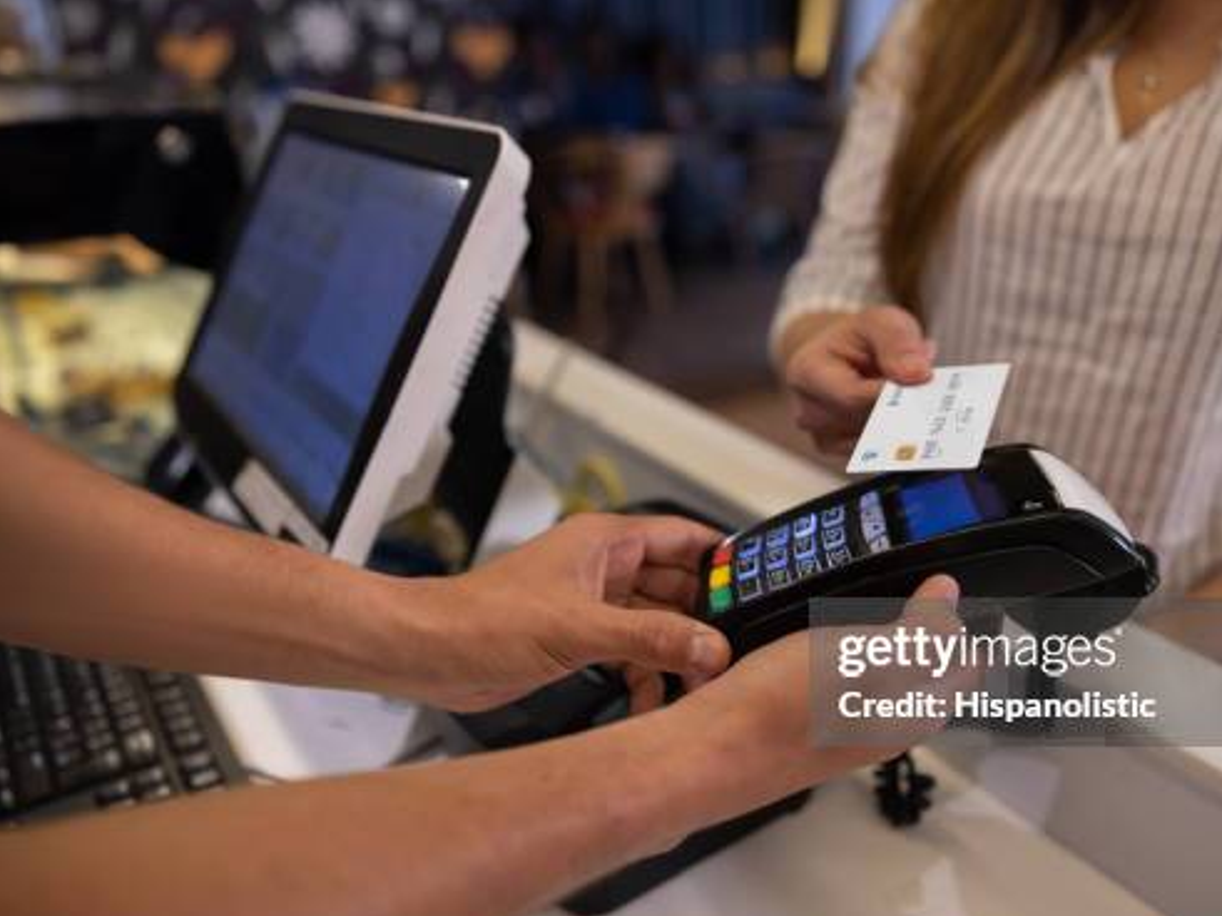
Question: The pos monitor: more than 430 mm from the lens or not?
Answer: Yep.

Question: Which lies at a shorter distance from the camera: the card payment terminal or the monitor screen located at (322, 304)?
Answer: The card payment terminal.

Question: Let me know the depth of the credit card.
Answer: 525 mm.

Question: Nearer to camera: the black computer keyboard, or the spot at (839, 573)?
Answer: The spot at (839, 573).

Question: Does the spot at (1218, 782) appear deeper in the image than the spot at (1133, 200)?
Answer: Nope.

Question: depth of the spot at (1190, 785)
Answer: 551 mm.

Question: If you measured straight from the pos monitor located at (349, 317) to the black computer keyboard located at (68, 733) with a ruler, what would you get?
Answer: 276 mm.

